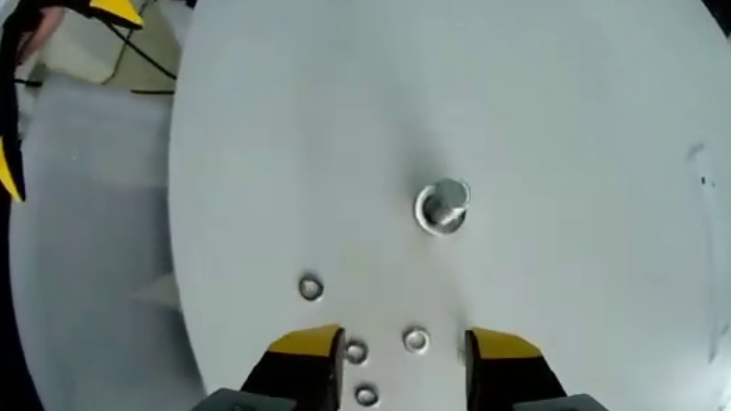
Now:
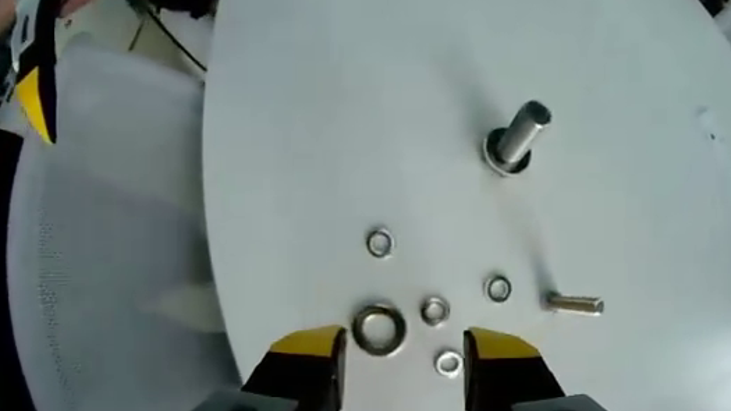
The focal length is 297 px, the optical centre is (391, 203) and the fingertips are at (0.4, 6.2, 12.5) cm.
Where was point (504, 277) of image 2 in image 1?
[424, 330]
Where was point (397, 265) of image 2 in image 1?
[325, 309]
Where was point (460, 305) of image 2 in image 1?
[378, 350]
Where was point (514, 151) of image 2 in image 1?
[445, 214]
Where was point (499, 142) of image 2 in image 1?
[427, 206]
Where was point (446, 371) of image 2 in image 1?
[365, 403]
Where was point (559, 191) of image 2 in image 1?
[495, 252]
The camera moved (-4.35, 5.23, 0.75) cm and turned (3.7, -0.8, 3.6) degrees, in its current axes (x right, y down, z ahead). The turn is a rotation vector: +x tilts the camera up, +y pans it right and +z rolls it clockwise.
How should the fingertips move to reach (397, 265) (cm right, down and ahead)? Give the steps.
In image 1: (325, 309)
Lens distortion: too large to triangulate
Estimated depth ≈ 18.9 cm
Right of the camera = (x − centre x) × depth ÷ focal length = (397 − 391) × 18.9 ÷ 297 = 0.4 cm
Down from the camera = (y − centre y) × depth ÷ focal length = (265 − 203) × 18.9 ÷ 297 = 3.9 cm
Offset = (right, down, depth) − fingertips = (0.4, 3.9, 18.9) − (0.4, 6.2, 12.5) = (0.0, -2.3, 6.4) cm
If I closed now, would that point be between the fingertips? no
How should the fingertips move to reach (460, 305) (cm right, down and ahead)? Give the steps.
In image 1: (378, 350)
Lens distortion: too large to triangulate
Estimated depth ≈ 18.0 cm
Right of the camera ≈ 4.4 cm
Down from the camera ≈ 6.6 cm
Offset = (right, down, depth) − fingertips = (4.4, 6.6, 18.0) − (0.4, 6.2, 12.5) = (4.0, 0.4, 5.5) cm
If I closed now, would that point be between the fingertips? no
